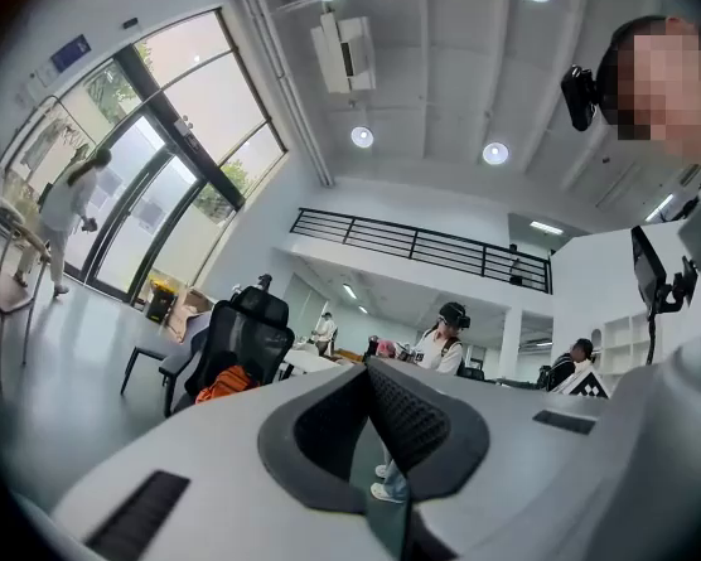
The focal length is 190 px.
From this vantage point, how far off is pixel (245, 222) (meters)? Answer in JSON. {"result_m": 3.629}
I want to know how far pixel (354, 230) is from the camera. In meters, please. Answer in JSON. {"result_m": 4.416}
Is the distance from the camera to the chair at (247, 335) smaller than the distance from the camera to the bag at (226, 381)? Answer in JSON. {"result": false}
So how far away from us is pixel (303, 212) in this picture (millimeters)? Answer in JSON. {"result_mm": 4979}
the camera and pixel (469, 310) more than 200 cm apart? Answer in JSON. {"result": true}
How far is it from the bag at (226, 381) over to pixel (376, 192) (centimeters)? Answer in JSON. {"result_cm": 494.7}
